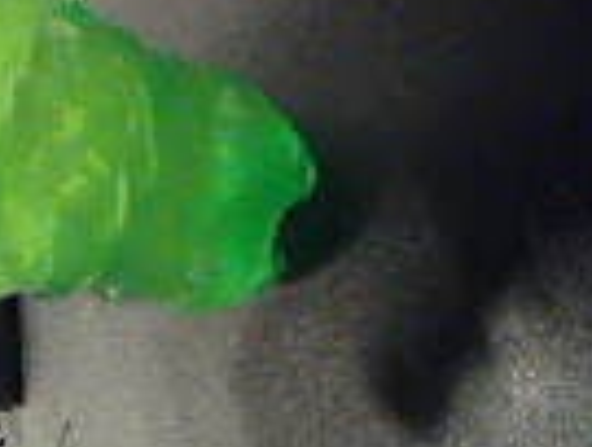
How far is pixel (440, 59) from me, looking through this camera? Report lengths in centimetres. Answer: 9.3 cm.
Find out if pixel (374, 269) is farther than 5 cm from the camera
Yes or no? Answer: Yes.
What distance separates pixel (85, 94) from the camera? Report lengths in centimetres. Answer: 3.4 cm.
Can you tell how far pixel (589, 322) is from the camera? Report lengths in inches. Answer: 2.6 in.
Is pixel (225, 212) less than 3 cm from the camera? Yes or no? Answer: No.
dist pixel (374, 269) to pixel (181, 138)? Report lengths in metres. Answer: 0.067 m.
